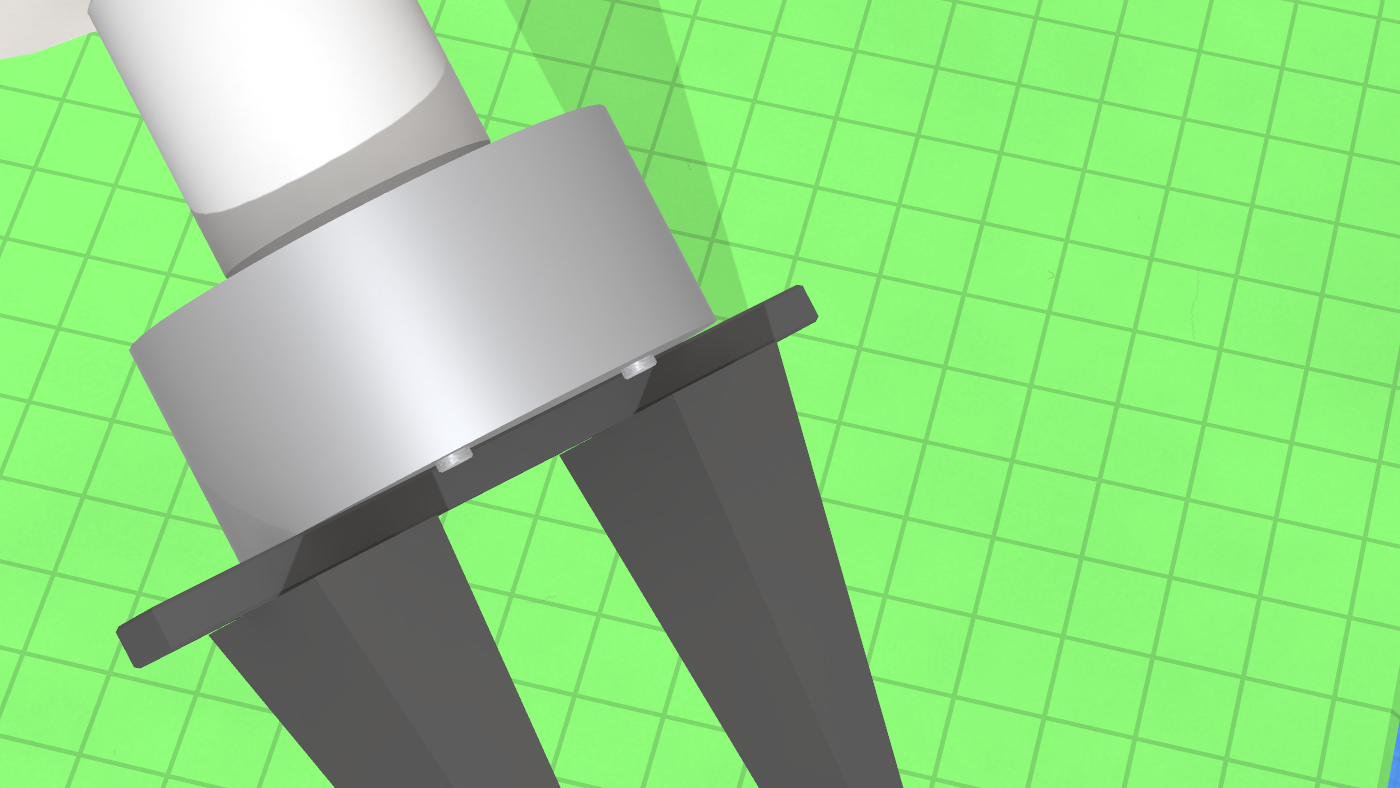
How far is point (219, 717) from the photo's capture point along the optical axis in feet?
2.26

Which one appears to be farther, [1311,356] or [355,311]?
[1311,356]

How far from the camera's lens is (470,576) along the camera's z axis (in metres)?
0.70

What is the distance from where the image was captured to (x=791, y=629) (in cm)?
50.6

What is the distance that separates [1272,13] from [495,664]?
343 mm

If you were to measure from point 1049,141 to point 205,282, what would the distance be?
0.17 meters

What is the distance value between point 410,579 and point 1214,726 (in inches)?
10.08

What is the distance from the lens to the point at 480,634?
18.70 inches

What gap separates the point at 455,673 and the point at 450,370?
3.9 cm

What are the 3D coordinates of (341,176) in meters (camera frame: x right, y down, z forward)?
(-0.046, -0.028, 0.480)

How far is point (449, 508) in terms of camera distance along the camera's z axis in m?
0.49

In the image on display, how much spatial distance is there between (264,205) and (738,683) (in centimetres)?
9.5

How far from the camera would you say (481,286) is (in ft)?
1.53

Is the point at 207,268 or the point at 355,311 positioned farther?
the point at 207,268

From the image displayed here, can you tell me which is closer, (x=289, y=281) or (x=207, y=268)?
(x=289, y=281)

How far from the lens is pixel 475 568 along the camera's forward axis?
70.4 centimetres

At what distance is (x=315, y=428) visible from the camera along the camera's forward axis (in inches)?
18.42

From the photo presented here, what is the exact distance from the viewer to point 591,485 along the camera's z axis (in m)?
0.52

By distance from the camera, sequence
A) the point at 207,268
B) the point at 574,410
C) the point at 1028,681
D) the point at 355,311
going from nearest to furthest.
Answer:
the point at 355,311 → the point at 574,410 → the point at 1028,681 → the point at 207,268

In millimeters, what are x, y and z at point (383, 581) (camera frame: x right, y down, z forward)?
(-40, 24, 468)

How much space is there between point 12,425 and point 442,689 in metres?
0.27

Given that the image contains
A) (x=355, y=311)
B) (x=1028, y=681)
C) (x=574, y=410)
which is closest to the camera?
(x=355, y=311)

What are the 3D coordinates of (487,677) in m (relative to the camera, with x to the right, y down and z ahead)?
(-0.027, 0.036, 0.474)
